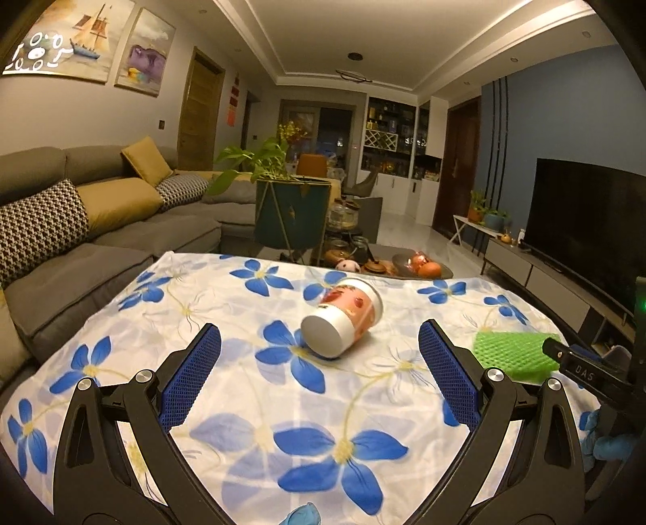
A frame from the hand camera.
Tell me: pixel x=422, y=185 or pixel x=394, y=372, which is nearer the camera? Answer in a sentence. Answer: The nearer to the camera, of pixel x=422, y=185 and pixel x=394, y=372, is pixel x=394, y=372.
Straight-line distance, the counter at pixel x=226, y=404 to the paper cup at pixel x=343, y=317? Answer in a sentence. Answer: The Euclidean distance from the counter at pixel x=226, y=404 to the paper cup at pixel x=343, y=317 measures 5.5 inches.
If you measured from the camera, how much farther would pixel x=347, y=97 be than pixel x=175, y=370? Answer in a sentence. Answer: The additional distance from the camera to pixel x=347, y=97, beyond pixel x=175, y=370, is 166.1 inches.
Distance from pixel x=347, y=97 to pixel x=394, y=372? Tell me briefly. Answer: distance from pixel x=394, y=372 to pixel x=347, y=97 is roughly 210.1 inches
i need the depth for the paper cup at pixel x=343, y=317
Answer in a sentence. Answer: The paper cup at pixel x=343, y=317 lies at roughly 9.6 inches from the camera.
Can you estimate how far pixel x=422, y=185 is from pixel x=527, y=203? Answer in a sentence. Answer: Taking depth into account, pixel x=527, y=203 and pixel x=422, y=185 are 96.4 inches apart.
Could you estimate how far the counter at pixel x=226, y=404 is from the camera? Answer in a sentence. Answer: The counter at pixel x=226, y=404 has a depth from the camera of 6.6 inches.
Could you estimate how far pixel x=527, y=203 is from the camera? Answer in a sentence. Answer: Seen from the camera, pixel x=527, y=203 lies at a depth of 72.2 inches.
